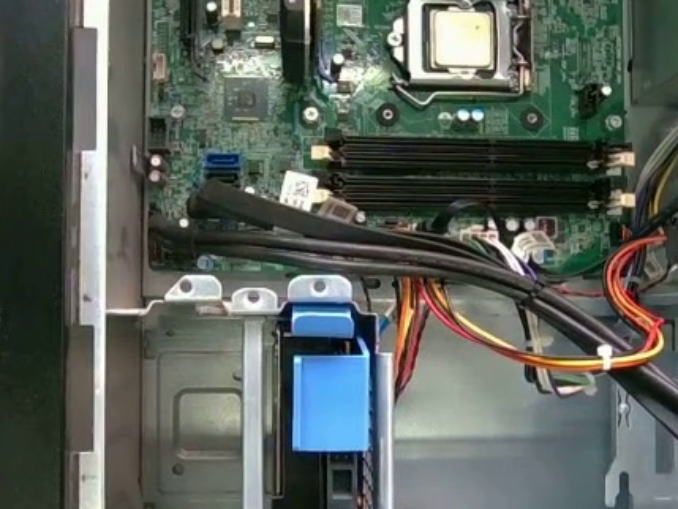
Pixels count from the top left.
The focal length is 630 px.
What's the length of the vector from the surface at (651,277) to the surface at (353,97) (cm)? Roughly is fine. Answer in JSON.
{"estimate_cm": 18}

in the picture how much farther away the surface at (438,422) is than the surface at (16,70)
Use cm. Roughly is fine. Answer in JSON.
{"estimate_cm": 17}

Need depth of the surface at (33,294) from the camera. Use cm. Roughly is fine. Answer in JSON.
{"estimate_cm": 15}

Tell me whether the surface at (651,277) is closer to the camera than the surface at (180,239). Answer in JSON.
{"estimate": false}

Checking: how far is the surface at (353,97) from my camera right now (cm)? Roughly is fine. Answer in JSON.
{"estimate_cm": 32}

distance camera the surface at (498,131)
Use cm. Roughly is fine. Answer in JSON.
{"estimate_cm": 33}

